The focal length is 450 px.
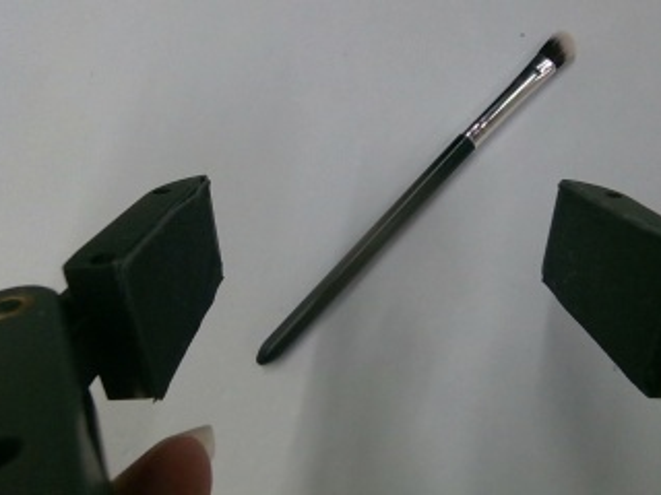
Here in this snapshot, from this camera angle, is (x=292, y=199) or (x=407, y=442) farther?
(x=292, y=199)

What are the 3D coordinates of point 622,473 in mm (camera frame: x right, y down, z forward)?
(85, 66, 125)

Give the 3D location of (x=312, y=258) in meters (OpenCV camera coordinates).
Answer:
(-0.006, 0.004, 0.159)

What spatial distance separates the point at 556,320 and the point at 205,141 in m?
0.143

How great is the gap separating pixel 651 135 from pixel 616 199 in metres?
0.080

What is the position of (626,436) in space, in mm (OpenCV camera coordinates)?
(88, 56, 126)

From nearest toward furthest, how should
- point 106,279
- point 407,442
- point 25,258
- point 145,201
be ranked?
1. point 106,279
2. point 145,201
3. point 407,442
4. point 25,258

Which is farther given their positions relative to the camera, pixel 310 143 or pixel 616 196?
pixel 310 143

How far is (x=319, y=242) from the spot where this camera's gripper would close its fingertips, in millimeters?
54

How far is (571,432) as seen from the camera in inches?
5.10

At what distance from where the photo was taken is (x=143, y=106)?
19.1cm

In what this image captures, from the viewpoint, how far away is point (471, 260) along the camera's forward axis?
0.146 metres

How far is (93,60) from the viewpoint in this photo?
0.665 feet

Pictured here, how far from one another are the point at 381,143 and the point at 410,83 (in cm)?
2.6

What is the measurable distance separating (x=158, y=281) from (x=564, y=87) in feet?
0.484

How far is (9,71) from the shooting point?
21.2cm

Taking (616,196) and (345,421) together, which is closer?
(616,196)

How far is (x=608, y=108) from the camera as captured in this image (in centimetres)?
14.8

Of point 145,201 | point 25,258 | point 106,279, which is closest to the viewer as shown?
point 106,279

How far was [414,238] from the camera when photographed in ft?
0.500

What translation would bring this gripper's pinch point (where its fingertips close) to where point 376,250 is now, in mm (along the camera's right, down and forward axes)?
(5, 6, 44)

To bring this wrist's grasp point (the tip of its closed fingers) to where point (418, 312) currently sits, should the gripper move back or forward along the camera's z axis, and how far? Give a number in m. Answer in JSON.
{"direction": "forward", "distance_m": 0.039}

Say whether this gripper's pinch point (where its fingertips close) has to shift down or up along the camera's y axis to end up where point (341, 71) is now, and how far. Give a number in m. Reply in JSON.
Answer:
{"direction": "up", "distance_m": 0.063}

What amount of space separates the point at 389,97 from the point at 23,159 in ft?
0.516

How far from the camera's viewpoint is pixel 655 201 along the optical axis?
0.138m

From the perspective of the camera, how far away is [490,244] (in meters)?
0.146

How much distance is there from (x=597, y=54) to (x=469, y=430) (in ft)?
0.447
